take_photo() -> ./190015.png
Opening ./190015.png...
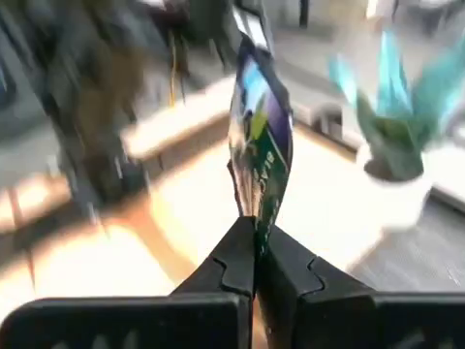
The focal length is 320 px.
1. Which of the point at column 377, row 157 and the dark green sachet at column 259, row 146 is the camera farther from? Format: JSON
{"result": "point at column 377, row 157"}
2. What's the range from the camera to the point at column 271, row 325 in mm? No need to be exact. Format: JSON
{"result_mm": 80}
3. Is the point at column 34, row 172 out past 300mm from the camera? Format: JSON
{"result": true}
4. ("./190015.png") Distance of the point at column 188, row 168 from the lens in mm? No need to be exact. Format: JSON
{"result_mm": 594}
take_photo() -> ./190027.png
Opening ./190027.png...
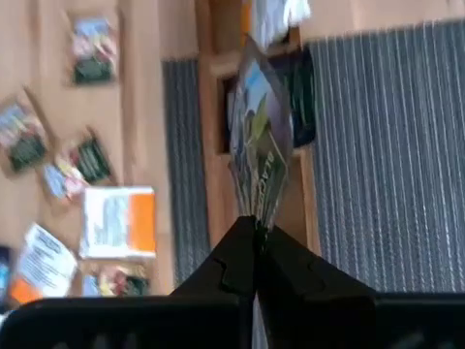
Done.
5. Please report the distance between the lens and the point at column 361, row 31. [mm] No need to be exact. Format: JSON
{"result_mm": 272}
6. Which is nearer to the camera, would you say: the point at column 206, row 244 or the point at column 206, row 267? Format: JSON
{"result": "point at column 206, row 267"}
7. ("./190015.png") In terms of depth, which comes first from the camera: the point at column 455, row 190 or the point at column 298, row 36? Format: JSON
{"result": "point at column 455, row 190"}
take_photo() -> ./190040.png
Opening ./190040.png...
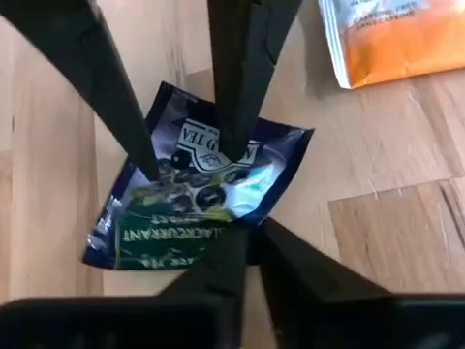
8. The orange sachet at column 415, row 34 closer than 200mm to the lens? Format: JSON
{"result": true}
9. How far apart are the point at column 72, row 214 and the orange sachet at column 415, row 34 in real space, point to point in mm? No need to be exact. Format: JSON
{"result_mm": 119}
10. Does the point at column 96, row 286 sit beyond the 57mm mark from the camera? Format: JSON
{"result": true}
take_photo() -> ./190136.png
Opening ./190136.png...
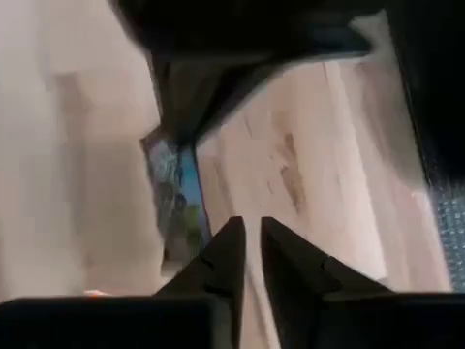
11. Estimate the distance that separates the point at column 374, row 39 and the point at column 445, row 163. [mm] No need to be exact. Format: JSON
{"result_mm": 101}
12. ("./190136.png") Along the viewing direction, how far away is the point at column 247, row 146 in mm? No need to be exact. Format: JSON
{"result_mm": 196}
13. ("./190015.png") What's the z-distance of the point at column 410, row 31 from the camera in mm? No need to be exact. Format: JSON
{"result_mm": 2617}
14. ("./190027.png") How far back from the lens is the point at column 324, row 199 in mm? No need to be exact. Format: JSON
{"result_mm": 269}
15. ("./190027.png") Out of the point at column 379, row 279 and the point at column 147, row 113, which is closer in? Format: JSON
{"result": "point at column 379, row 279"}
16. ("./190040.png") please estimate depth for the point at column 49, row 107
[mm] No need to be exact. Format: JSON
{"result_mm": 111}
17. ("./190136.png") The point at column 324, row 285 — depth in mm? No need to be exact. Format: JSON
{"result_mm": 61}
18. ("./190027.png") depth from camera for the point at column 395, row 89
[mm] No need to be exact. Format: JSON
{"result_mm": 265}
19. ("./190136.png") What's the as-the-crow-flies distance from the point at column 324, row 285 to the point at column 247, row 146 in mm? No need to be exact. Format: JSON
{"result_mm": 141}
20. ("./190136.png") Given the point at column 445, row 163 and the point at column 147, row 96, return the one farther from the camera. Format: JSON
{"result": "point at column 445, row 163"}
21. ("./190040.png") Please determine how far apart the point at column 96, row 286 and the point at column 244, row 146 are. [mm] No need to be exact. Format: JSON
{"result_mm": 61}
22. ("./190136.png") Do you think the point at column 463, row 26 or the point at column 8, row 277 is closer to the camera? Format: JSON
{"result": "point at column 8, row 277"}
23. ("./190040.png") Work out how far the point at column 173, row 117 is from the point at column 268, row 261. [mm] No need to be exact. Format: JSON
{"result_mm": 50}
